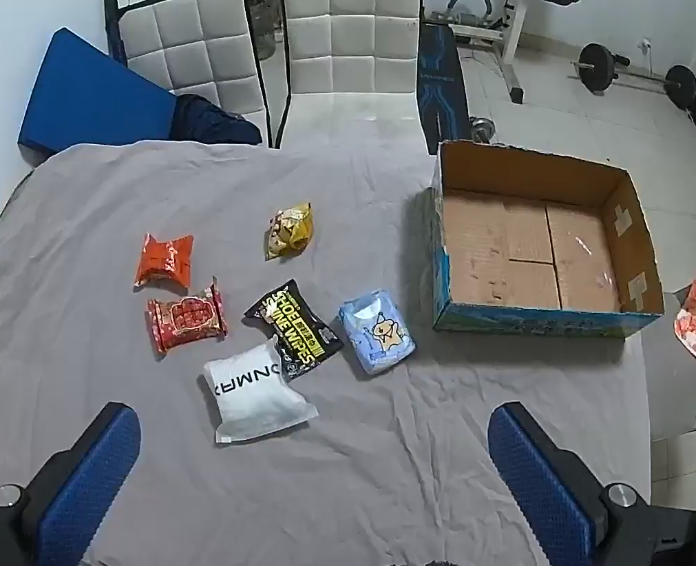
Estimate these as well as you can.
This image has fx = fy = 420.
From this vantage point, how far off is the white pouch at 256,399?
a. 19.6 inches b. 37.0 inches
a
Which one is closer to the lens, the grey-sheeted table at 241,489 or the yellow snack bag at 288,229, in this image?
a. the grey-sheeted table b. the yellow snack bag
a
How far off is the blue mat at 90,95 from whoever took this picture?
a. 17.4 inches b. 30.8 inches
b
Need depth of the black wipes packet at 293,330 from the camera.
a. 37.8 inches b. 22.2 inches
b
